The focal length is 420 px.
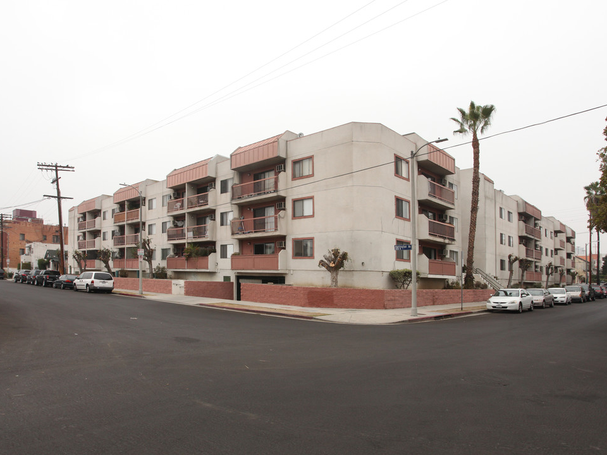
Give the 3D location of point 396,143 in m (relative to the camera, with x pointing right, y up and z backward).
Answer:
(6.11, 5.53, -27.58)

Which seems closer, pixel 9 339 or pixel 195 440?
pixel 195 440

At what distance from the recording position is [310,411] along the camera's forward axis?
559cm

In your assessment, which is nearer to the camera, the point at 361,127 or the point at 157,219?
the point at 361,127

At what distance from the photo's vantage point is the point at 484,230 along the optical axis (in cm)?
3908

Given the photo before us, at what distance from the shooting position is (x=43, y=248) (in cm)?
7911

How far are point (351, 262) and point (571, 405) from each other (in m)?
19.0

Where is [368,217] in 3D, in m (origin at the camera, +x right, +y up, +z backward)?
(3.92, 0.59, -25.20)

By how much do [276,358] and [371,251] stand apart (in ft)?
54.3

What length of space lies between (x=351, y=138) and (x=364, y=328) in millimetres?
13682

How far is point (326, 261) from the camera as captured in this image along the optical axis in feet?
83.3

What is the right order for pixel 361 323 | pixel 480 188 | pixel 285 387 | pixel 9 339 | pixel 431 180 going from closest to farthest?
pixel 285 387 → pixel 9 339 → pixel 361 323 → pixel 431 180 → pixel 480 188

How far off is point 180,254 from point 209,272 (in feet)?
19.5

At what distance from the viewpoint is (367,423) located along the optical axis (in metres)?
5.17

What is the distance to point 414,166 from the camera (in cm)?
2047

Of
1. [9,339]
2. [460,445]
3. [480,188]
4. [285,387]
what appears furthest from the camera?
[480,188]

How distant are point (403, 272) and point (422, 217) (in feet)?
18.0

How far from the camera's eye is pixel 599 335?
13978mm

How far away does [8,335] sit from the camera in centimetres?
1184

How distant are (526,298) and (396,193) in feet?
33.6

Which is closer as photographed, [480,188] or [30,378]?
[30,378]

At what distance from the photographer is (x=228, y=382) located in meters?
7.09

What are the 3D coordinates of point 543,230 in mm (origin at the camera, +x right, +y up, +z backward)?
(33636, -388, -58968)
